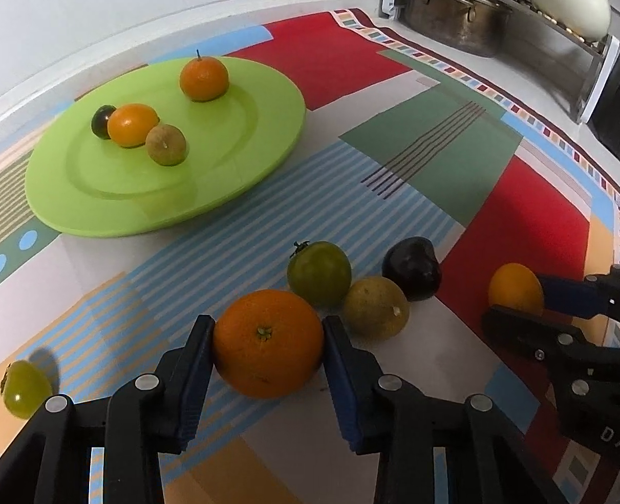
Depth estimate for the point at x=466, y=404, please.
7.0 cm
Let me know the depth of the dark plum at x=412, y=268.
13.2 cm
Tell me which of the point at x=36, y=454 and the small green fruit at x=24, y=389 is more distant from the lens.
the small green fruit at x=24, y=389
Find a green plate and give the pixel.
x=92, y=203
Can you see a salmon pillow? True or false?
false
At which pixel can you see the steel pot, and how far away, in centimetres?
x=451, y=14, 34.8 cm
